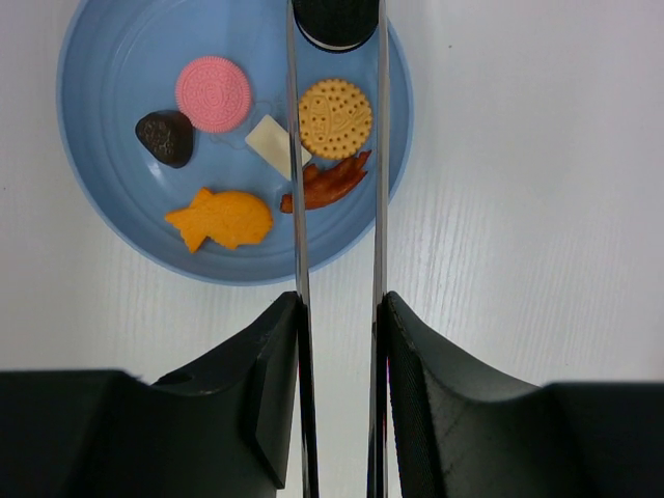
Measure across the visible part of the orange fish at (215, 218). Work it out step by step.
Real span ≈ 6.1 cm
Edges: (169, 222), (271, 214)
Apparent span = √((271 - 169)² + (222 - 214)²) = 102 px
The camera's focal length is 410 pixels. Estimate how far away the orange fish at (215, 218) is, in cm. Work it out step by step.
Distance = focal length × real span / apparent span = 410 × 6.1 / 102 = 24.5 cm
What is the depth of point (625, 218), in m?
0.291
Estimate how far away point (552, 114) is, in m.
0.273
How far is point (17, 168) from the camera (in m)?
0.246
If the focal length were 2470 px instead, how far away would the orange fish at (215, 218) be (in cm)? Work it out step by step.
Distance = focal length × real span / apparent span = 2470 × 6.1 / 102 = 147.7 cm
